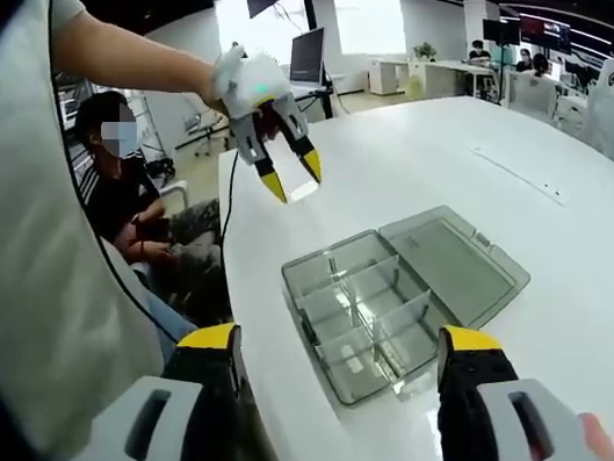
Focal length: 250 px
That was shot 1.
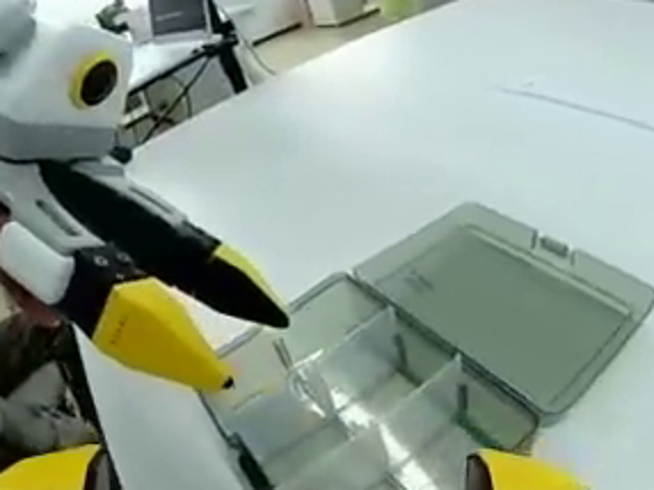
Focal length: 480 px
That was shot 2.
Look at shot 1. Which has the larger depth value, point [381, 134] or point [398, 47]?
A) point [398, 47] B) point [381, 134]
A
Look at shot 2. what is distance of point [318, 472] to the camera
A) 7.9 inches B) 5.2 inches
A
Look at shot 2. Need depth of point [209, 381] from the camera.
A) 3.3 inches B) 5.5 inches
B
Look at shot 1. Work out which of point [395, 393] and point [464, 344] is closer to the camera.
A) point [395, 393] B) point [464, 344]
B
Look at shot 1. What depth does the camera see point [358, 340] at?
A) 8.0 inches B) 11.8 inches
A
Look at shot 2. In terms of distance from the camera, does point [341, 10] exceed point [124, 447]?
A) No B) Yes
B
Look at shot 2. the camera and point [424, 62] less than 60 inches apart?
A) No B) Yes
B
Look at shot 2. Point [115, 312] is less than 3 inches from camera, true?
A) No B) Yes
A
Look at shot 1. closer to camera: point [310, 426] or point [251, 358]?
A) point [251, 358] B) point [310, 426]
B
